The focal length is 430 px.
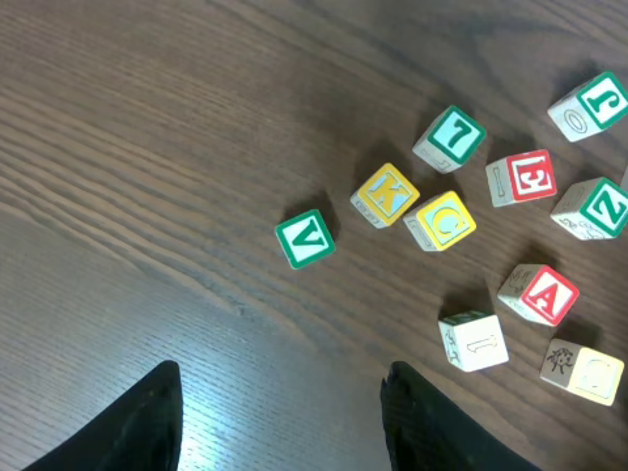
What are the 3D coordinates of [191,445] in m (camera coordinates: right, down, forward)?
(-0.085, 0.145, 0.286)

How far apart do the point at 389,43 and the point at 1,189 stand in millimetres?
298

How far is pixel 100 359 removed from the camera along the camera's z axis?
28.3 cm

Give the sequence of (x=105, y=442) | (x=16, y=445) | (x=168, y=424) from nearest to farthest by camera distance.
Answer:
1. (x=105, y=442)
2. (x=168, y=424)
3. (x=16, y=445)

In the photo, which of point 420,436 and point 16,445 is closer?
point 420,436

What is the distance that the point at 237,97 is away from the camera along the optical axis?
302 millimetres

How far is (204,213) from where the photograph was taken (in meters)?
0.29

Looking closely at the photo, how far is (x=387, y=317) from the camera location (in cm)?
30.3

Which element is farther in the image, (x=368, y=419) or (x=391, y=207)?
(x=368, y=419)

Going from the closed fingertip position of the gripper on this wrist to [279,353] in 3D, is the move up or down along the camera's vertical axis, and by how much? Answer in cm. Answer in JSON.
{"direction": "down", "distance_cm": 4.9}

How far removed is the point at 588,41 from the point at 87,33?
367 mm

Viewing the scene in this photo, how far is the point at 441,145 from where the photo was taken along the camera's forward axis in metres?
0.28

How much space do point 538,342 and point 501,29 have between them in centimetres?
22.8

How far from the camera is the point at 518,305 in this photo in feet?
0.95

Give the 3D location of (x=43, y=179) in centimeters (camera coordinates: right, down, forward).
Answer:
(-19.3, -4.0, 28.7)

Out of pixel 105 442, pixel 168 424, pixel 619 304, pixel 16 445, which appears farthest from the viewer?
pixel 619 304

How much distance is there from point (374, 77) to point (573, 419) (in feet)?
0.92

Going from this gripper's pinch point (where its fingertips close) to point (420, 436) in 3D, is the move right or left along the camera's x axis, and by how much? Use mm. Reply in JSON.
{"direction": "right", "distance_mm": 27}

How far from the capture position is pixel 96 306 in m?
0.28

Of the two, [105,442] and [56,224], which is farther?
[56,224]

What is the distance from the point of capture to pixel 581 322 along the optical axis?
1.032 feet

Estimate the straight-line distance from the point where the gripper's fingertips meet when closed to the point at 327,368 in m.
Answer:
0.21

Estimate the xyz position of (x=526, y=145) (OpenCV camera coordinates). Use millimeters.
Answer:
(152, -65, 318)

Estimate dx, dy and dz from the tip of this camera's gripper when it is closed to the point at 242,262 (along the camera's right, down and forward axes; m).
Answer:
(-0.042, -0.015, 0.201)

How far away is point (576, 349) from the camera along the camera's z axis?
0.29 m

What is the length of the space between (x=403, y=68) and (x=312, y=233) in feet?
0.47

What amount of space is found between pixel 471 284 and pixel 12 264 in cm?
32.5
